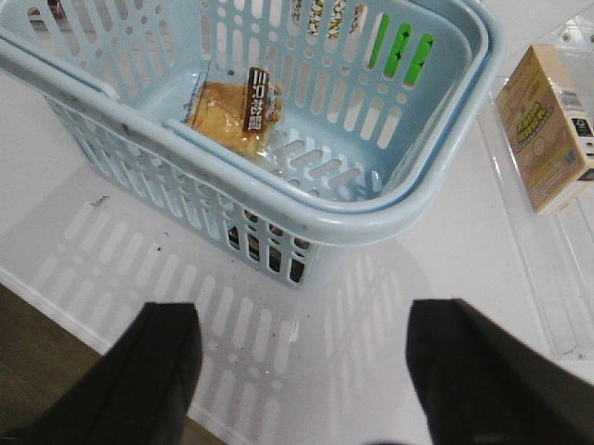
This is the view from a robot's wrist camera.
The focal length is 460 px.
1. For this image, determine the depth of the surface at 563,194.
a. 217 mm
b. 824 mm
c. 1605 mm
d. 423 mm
d. 423 mm
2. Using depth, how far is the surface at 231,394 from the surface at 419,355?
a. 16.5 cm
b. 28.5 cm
b. 28.5 cm
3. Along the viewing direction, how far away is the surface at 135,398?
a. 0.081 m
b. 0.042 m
a. 0.081 m
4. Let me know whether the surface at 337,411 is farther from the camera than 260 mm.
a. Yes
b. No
a. Yes
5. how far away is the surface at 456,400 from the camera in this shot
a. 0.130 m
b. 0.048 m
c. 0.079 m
c. 0.079 m
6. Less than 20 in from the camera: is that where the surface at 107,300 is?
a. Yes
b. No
a. Yes
